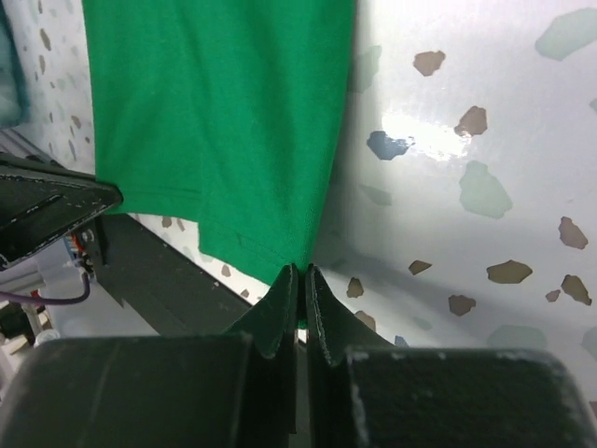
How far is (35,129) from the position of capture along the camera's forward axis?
1.413ft

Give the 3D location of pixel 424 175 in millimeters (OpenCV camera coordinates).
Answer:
(43, -19, 131)

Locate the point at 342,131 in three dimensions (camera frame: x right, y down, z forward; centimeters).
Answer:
(1.5, -4.0, 14.8)

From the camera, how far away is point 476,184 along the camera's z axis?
0.120m

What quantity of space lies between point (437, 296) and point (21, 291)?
76.5cm

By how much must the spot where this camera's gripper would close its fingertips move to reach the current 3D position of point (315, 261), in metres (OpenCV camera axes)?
(0.006, -0.002, 0.034)

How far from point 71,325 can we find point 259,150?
2.073 ft

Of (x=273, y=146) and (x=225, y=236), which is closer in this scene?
(x=273, y=146)

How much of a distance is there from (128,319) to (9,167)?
8.97 inches

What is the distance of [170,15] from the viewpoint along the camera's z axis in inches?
7.57

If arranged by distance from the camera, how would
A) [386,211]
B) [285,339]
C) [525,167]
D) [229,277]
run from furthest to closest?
[229,277], [386,211], [525,167], [285,339]

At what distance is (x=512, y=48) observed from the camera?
102 mm

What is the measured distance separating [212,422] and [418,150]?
11.9cm

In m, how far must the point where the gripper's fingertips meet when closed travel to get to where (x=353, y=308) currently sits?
0.041

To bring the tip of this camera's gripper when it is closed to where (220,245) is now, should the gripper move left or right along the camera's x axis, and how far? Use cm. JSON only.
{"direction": "left", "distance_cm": 4.9}

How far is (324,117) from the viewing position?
145 mm

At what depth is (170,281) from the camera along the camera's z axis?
0.301 m

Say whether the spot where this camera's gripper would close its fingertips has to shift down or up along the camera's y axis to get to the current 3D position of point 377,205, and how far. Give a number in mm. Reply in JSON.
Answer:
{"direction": "up", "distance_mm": 28}

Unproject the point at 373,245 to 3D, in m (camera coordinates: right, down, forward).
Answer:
(0.029, 0.007, 0.156)

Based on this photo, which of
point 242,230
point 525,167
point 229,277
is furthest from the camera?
point 229,277

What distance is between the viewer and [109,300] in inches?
17.10

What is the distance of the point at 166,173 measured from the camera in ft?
0.782

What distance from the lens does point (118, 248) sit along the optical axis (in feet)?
1.177

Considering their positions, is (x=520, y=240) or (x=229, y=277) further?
(x=229, y=277)

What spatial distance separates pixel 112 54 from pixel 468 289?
9.65 inches

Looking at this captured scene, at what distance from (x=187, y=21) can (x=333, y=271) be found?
143 millimetres

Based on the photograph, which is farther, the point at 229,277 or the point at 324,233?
the point at 229,277
